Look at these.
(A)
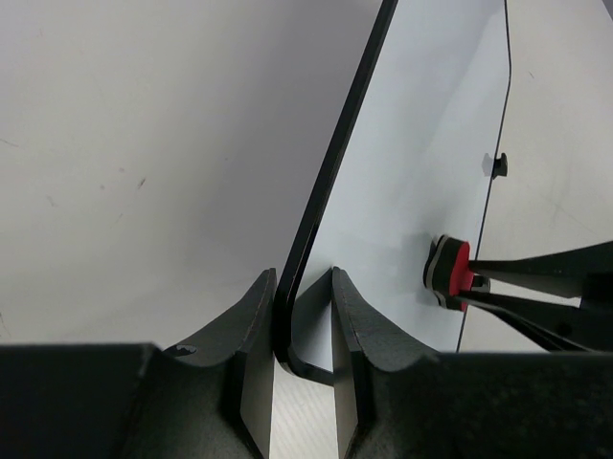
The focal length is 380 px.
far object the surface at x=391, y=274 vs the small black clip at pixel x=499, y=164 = the small black clip at pixel x=499, y=164
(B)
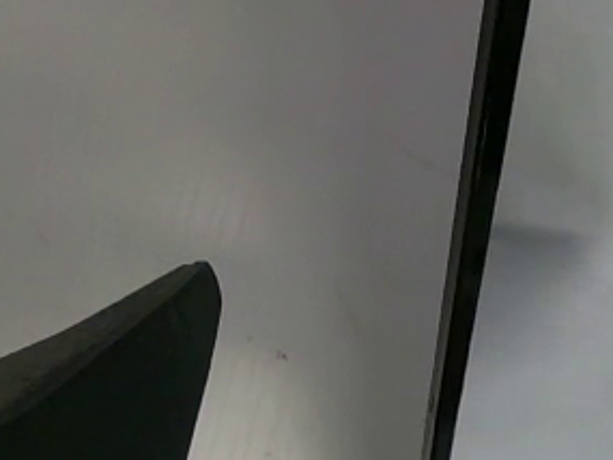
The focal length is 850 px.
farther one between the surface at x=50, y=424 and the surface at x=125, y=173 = the surface at x=125, y=173
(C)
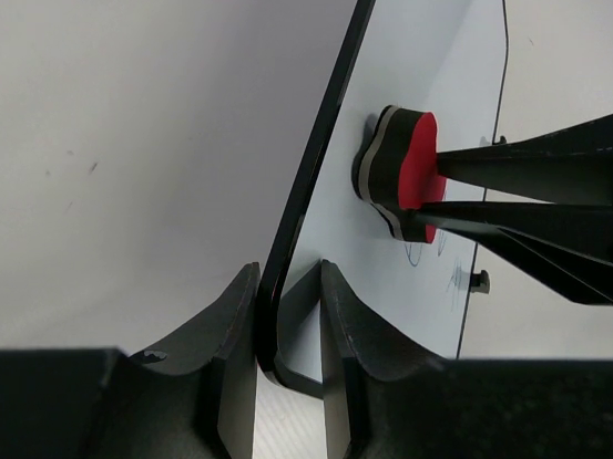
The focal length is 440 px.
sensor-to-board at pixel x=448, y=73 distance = 0.25 metres
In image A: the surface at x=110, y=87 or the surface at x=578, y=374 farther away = the surface at x=110, y=87
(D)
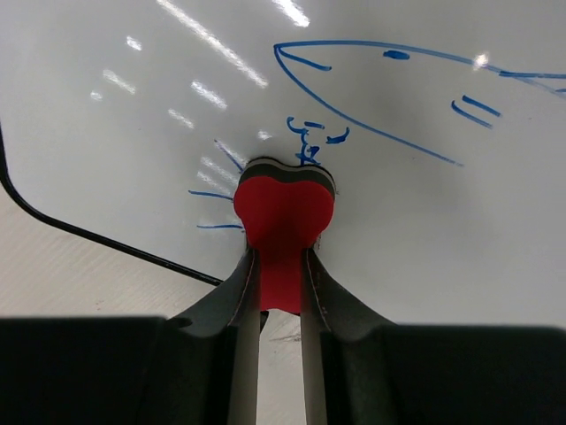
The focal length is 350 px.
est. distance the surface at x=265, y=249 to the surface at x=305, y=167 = 0.04 metres
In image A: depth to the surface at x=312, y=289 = 0.14 metres
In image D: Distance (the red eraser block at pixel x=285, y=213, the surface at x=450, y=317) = 0.11 metres
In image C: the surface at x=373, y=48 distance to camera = 0.17 metres
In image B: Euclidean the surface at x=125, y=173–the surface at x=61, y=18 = 0.05 metres
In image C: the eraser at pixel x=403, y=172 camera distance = 0.16 metres
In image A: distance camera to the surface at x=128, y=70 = 0.31 metres
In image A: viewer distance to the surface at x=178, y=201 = 0.31 metres
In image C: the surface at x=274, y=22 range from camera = 0.38 metres
